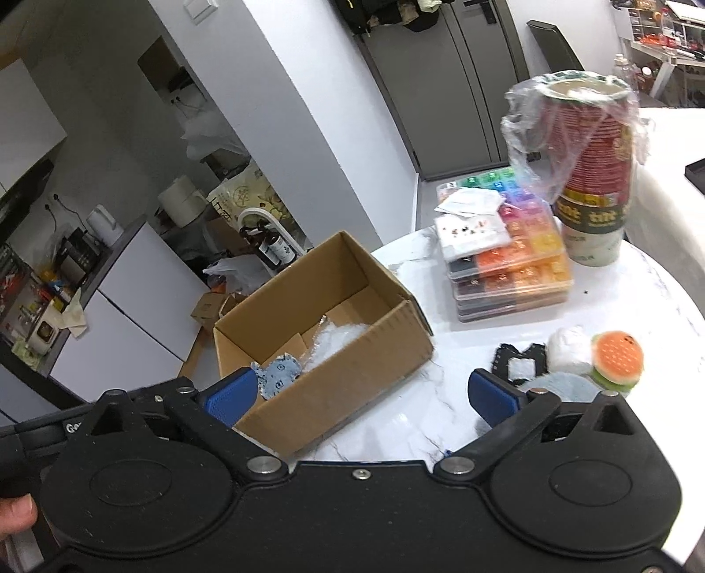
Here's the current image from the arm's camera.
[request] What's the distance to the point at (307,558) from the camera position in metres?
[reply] Relative to the camera, the point at (307,558) sits at a depth of 0.035m.
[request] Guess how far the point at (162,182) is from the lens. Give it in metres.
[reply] The z-distance from the camera to the point at (162,182) is 1.927m.
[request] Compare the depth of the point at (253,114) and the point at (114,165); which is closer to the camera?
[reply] Depth-wise, of the point at (253,114) and the point at (114,165), the nearer is the point at (253,114).
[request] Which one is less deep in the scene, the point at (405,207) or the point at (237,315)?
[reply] Between the point at (237,315) and the point at (405,207), the nearer to the camera turns out to be the point at (237,315).
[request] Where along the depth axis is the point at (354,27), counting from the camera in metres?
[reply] Looking through the camera, the point at (354,27) is about 1.200m away.
